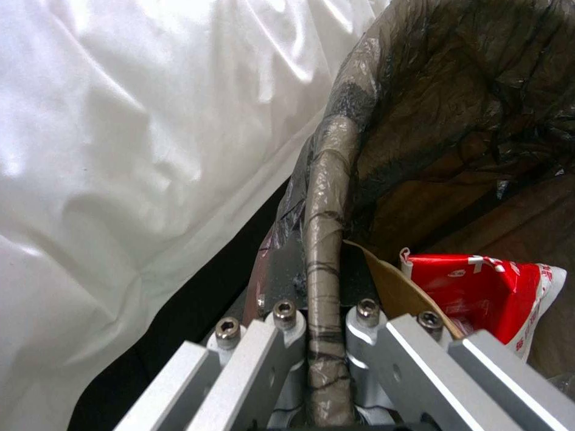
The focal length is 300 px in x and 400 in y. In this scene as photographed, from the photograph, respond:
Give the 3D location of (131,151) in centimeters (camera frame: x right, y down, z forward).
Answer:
(-12.2, -3.8, 23.0)

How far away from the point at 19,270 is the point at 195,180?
0.14 metres

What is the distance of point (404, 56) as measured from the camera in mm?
147

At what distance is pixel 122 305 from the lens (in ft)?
0.83

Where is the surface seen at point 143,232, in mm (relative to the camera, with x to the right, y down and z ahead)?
(-123, 11, 253)

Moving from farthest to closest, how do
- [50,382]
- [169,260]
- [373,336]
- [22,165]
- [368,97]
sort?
[169,260]
[50,382]
[22,165]
[368,97]
[373,336]

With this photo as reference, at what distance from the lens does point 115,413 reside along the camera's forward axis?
0.35 metres

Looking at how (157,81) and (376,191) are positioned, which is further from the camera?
(157,81)

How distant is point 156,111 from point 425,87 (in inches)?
7.85

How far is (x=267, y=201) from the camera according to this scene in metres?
0.42

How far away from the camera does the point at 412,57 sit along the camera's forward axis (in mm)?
153

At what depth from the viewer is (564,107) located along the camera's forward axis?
183 millimetres

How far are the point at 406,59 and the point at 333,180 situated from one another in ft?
0.24

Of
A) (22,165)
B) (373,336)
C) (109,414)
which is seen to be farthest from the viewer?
(109,414)

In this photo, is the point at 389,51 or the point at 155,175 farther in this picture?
the point at 155,175

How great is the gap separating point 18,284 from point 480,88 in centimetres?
29.0

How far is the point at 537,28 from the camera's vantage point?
0.518ft

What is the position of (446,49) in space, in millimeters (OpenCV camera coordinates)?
(87, -69, 162)

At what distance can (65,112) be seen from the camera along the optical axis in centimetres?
19.2

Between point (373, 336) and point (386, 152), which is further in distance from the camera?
point (386, 152)

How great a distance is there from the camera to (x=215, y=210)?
0.31 metres

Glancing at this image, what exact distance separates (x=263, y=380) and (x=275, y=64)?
0.28m

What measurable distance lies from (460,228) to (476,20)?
0.403 feet
